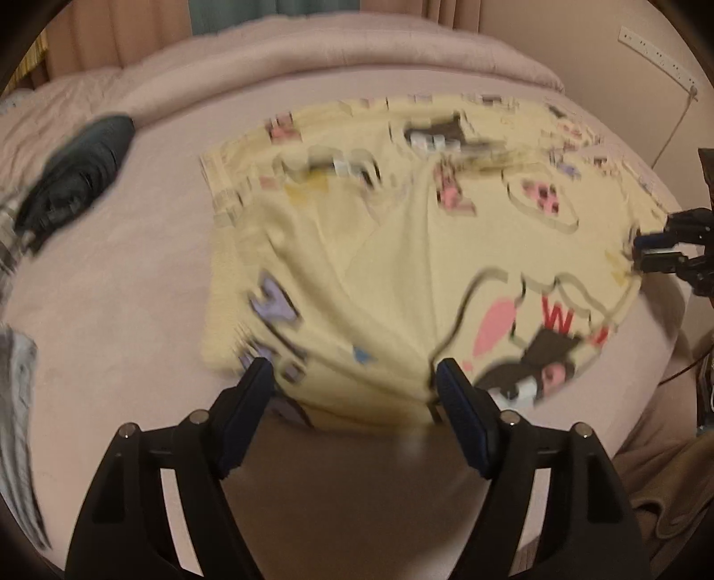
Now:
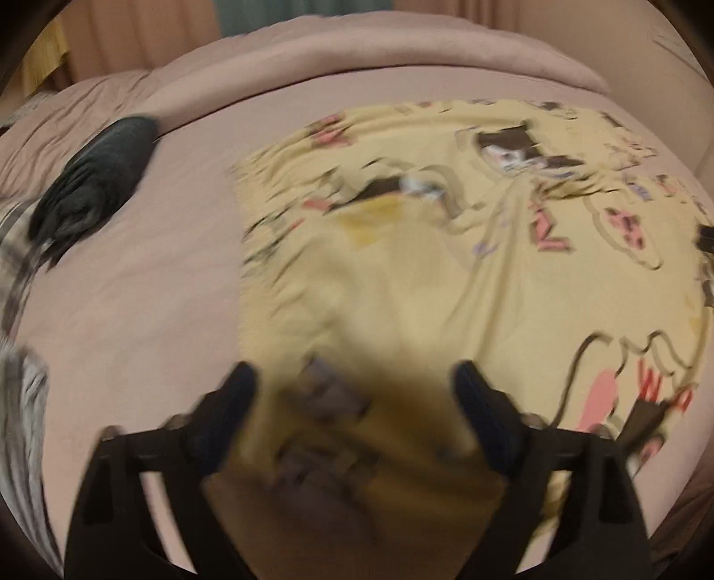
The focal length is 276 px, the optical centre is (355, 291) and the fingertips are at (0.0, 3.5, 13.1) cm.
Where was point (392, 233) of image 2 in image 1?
[322, 199]
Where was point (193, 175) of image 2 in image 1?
[168, 164]
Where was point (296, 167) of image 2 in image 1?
[254, 154]
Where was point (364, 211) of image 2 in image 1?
[302, 185]
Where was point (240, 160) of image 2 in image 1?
[208, 150]
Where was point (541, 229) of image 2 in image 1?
[448, 196]
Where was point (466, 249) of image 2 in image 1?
[380, 209]
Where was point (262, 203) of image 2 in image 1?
[227, 181]
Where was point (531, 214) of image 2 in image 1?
[440, 184]
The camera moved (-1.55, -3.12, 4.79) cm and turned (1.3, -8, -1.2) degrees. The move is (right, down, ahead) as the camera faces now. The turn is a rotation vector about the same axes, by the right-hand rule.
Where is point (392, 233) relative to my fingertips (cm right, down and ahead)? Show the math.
In image 1: (322, 199)
Lens distortion: too large to triangulate
Depth by eye ≈ 14.6 cm
Right of the camera = (x - centre x) * depth / focal length = (392 - 355) * 14.6 / 276 = 2.0 cm
Down from the camera = (y - centre y) * depth / focal length = (233 - 291) * 14.6 / 276 = -3.1 cm
Offset = (right, down, depth) - fingertips = (2.0, -3.1, 14.6) - (0.0, 3.5, 13.1) = (2.0, -6.6, 1.5) cm
Would closing now pinch that exact spot? no
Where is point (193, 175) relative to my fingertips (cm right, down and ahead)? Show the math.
In image 1: (168, 164)
Lens distortion: too large to triangulate
Depth by eye ≈ 23.6 cm
Right of the camera ≈ -17.2 cm
Down from the camera ≈ -12.3 cm
Offset = (right, down, depth) - fingertips = (-17.2, -12.3, 23.6) - (0.0, 3.5, 13.1) = (-17.2, -15.8, 10.5) cm
Would closing now pinch that exact spot? no
